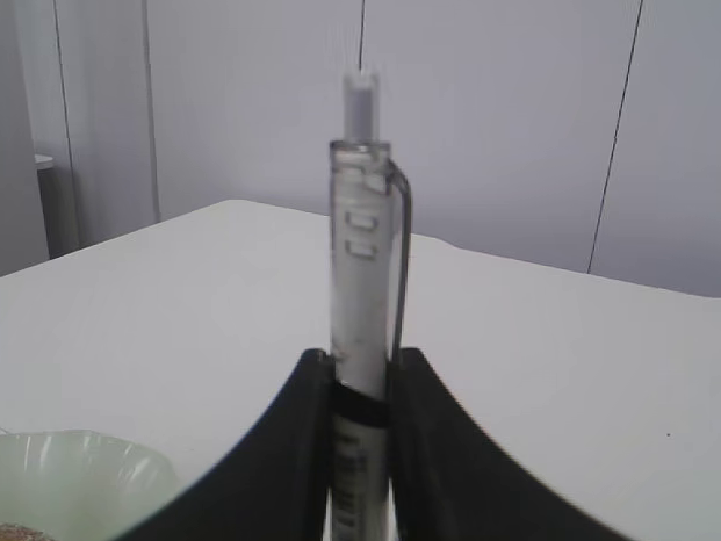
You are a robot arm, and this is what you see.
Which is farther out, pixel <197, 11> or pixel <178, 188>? pixel <178, 188>
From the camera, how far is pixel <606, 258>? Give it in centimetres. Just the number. 84.9
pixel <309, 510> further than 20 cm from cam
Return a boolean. False
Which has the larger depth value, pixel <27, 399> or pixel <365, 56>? pixel <365, 56>
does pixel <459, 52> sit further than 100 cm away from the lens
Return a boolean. False
